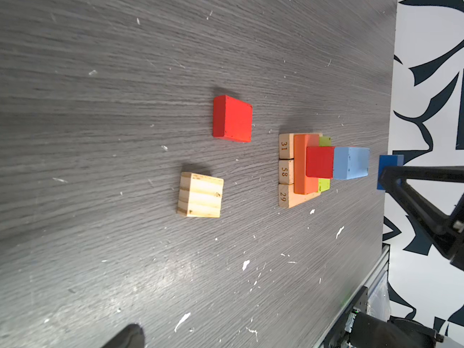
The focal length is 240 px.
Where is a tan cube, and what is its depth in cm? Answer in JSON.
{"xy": [199, 203], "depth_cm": 17.4}
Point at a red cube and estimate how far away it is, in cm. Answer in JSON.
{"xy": [232, 115], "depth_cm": 18.6}
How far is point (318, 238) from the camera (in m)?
0.354
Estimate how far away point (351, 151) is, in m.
0.227
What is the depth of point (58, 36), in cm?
11.7
